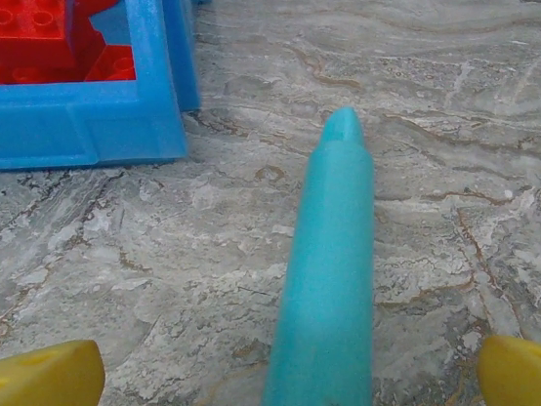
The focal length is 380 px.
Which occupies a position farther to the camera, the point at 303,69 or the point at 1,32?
the point at 303,69

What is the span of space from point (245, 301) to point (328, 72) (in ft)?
0.554

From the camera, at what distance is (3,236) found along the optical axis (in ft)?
0.598

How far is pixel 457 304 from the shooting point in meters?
0.155

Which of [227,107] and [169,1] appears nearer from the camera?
[169,1]

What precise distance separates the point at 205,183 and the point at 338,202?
0.078 m

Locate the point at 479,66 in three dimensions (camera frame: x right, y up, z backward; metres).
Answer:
(0.145, 0.095, -0.259)

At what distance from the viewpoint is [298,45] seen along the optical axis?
27.8 centimetres

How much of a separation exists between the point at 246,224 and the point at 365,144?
84mm

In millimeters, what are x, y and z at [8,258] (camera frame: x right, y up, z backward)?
(-118, -25, -175)

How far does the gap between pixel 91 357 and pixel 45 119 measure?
0.107 meters

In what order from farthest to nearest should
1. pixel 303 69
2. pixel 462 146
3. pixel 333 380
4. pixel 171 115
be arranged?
1. pixel 303 69
2. pixel 462 146
3. pixel 171 115
4. pixel 333 380

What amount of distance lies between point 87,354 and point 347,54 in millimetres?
249

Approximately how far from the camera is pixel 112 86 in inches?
6.03

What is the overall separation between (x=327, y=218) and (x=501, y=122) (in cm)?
15.0

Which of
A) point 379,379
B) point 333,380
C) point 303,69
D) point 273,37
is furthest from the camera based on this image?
point 273,37

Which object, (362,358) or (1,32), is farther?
(1,32)

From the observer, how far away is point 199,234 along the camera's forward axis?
0.589ft

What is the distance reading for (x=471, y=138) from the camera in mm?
216

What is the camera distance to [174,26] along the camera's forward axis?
0.585ft

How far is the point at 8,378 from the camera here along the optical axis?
0.073m

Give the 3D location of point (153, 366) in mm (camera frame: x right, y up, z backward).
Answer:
(-44, -62, -144)

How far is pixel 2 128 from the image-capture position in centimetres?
16.0
